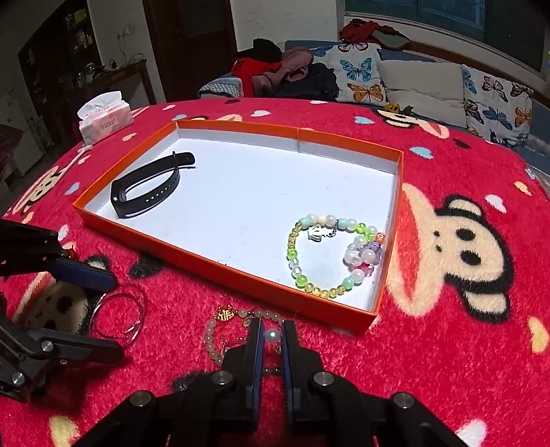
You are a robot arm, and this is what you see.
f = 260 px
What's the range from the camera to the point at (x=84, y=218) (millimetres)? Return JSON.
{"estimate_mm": 227}
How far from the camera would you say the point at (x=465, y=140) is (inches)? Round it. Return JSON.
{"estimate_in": 13}
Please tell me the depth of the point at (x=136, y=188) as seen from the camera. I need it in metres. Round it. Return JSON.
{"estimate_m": 0.28}
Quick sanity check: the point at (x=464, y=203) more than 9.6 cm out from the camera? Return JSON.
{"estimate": true}
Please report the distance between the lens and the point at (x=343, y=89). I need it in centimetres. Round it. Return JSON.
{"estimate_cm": 141}
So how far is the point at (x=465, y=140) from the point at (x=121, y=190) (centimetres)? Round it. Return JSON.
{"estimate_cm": 50}
